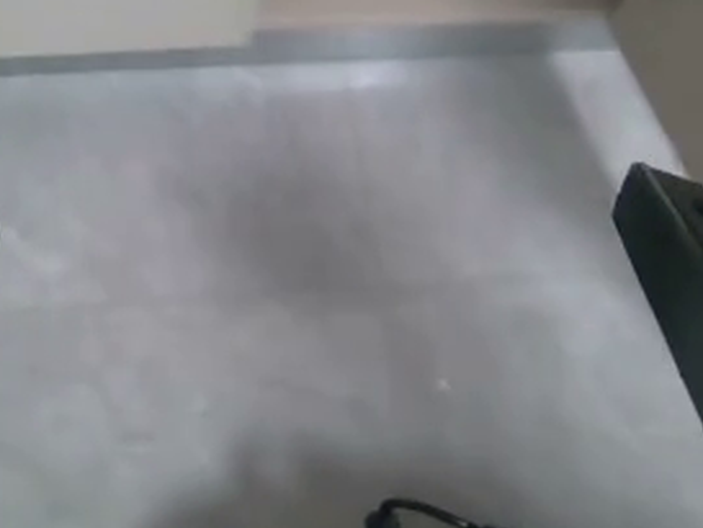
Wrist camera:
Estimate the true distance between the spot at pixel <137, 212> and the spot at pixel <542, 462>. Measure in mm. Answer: 461mm
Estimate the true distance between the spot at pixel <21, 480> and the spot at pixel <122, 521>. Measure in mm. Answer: 96mm
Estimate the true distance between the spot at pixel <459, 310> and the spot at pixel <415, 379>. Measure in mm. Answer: 88mm
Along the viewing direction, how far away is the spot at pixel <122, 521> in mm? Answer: 729mm
